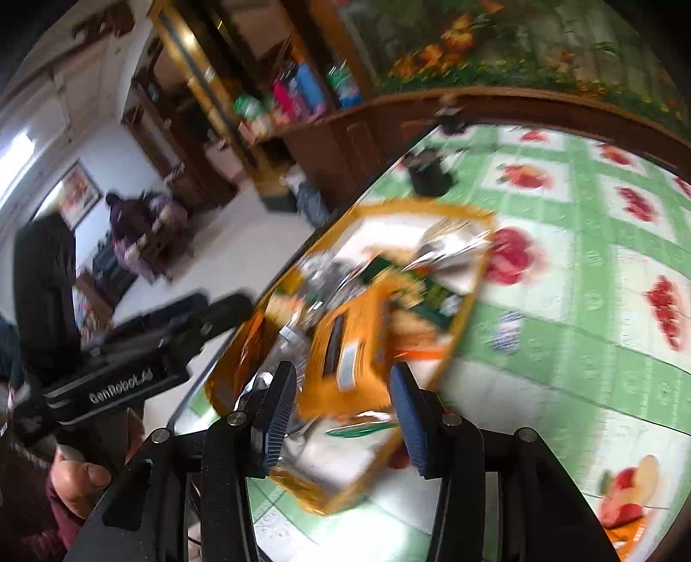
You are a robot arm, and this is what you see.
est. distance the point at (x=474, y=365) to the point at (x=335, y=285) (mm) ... 150
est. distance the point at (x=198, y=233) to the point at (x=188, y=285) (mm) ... 1210
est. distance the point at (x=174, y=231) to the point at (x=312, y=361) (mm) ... 3166
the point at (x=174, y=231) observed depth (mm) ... 2580
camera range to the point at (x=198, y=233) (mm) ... 3100
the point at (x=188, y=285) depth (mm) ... 2246
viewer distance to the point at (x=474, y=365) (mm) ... 187
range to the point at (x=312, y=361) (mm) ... 201
